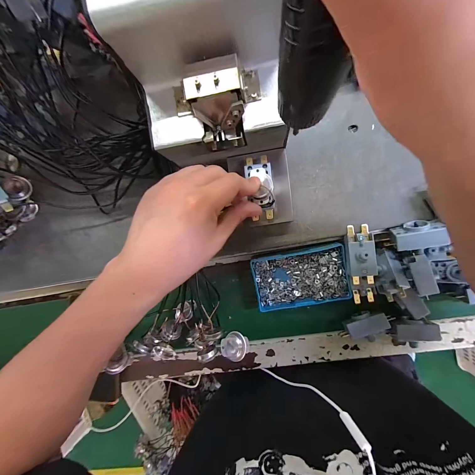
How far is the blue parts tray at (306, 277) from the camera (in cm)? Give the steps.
Edge pixels: (254, 284), (346, 270)
True size ≈ 11.9 cm
Apparent size = √((346 − 254)² + (284 − 270)²) = 93 px
Focal length ≈ 230 px
Distance from the camera = focal length × true size ÷ apparent size = 230 × 11.9 ÷ 93 = 29.4 cm
